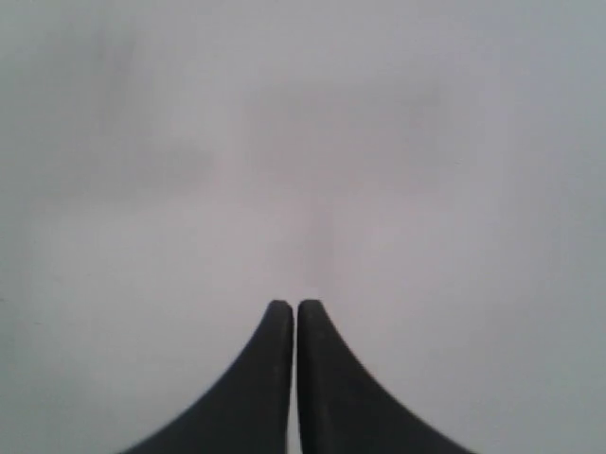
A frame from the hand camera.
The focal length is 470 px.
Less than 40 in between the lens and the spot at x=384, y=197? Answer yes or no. Yes
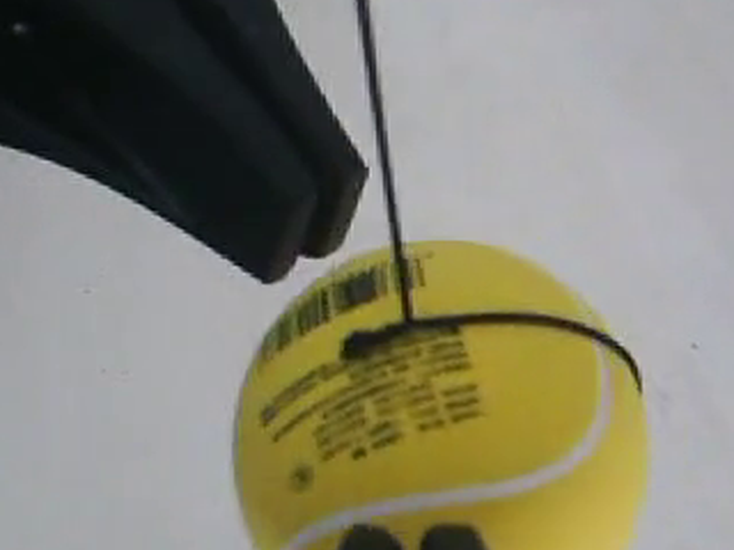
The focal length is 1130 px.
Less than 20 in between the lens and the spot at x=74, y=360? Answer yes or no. Yes
